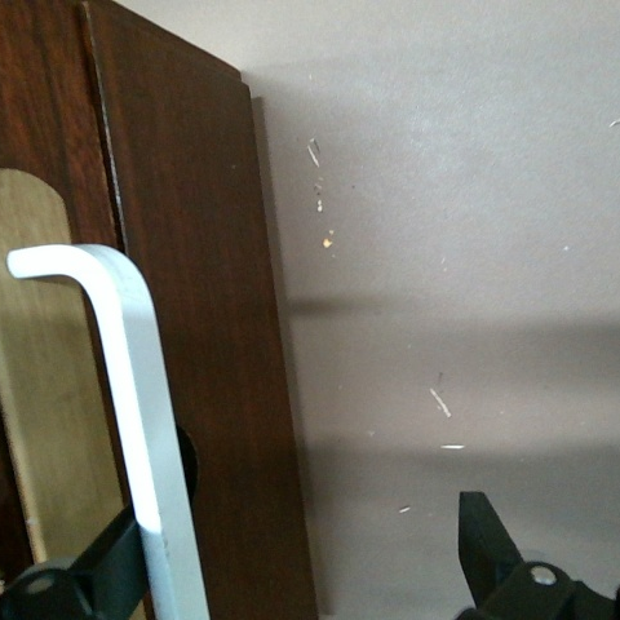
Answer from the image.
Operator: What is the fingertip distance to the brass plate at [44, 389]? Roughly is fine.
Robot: Estimated at 9 cm.
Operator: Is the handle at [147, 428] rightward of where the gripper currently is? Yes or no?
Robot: No.
